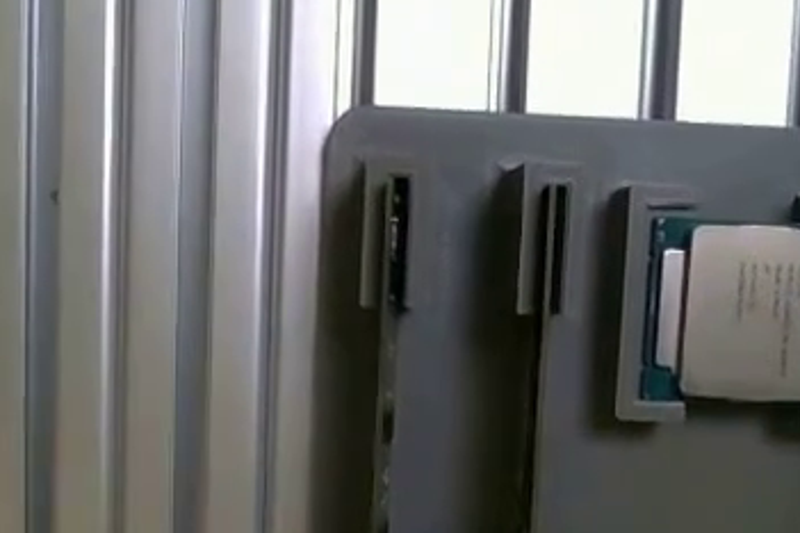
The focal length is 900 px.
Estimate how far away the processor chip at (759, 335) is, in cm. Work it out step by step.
True size ≈ 4.2 cm
Edges: (756, 398), (766, 226)
Size in the image = √((766 − 756)² + (398 − 226)²) = 172 px
Distance = focal length × true size ÷ size in the image = 900 × 4.2 ÷ 172 = 22.0 cm
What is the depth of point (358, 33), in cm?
23.5
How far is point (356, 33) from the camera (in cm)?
23.5
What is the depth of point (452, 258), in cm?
23.1
